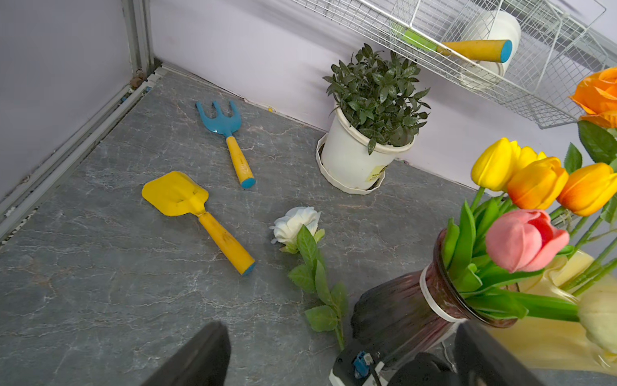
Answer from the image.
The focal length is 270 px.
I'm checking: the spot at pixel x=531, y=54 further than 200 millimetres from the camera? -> yes
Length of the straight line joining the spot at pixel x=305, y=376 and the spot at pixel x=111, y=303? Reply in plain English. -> As the crow flies, the spot at pixel x=305, y=376 to the spot at pixel x=111, y=303 is 24.6 centimetres.
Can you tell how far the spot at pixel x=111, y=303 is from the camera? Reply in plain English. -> From the viewpoint of this photo, the spot at pixel x=111, y=303 is 34.6 centimetres away.
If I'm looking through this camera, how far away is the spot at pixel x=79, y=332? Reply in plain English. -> From the lens, the spot at pixel x=79, y=332 is about 32.4 centimetres away.
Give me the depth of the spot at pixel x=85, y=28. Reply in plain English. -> From the lens, the spot at pixel x=85, y=28 is about 45.7 centimetres away.
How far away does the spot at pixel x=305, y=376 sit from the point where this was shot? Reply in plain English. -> The depth of the spot at pixel x=305, y=376 is 35.6 centimetres.
